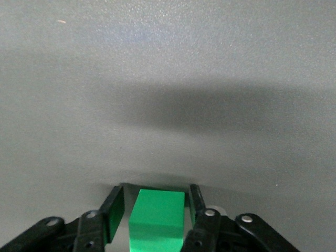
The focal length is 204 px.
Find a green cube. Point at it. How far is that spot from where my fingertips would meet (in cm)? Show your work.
Where the fingertips would meet: at (157, 204), depth ≈ 16.4 cm
Green cube: at (157, 215), depth ≈ 13.0 cm
Forward = object depth − fingertip depth = 13.0 − 16.4 = -3.4 cm
Right of the fingertips ≈ 0.3 cm
Down from the fingertips ≈ -0.6 cm
Total distance = √(forward² + right² + down²) = √((-3.4)² + 0.3² + (-0.6)²) = 3.5 cm
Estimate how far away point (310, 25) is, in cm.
11.2
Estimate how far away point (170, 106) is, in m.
0.134
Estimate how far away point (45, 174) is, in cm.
15.9
